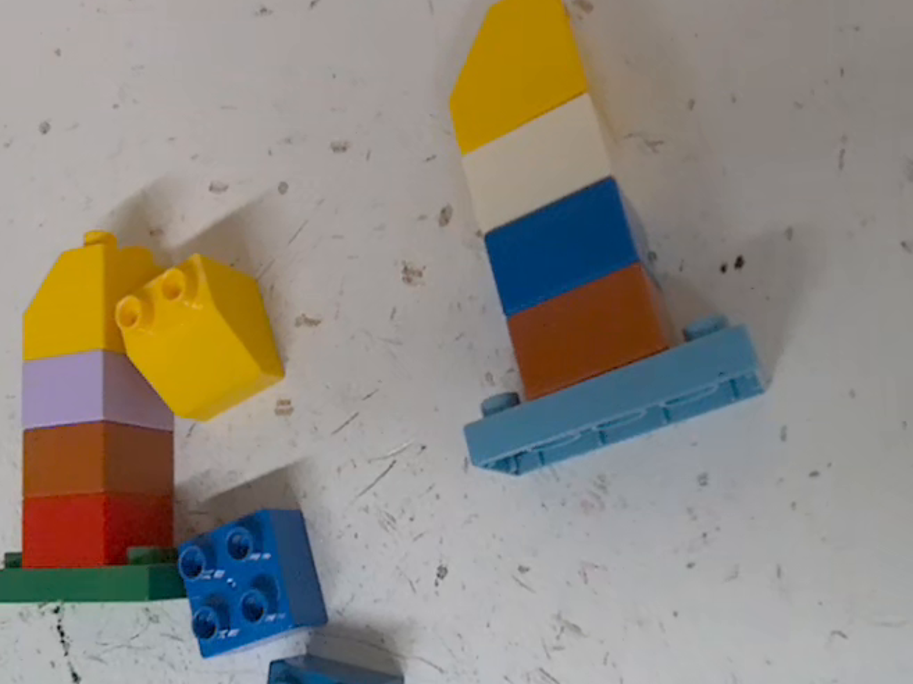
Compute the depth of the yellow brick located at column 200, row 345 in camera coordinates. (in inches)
10.3 in
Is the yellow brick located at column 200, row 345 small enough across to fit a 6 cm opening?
yes
